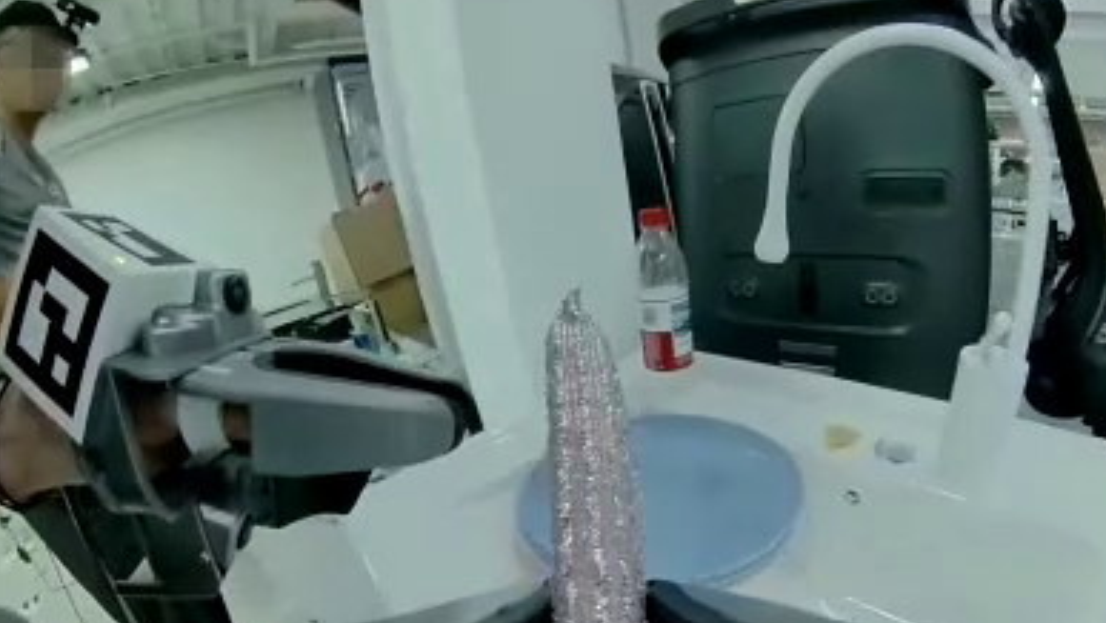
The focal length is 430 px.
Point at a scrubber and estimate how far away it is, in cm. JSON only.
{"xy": [601, 584], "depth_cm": 8.9}
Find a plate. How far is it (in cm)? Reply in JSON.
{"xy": [687, 492], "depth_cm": 40.2}
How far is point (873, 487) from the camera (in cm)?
34.5
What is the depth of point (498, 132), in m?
0.471
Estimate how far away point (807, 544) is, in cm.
32.1
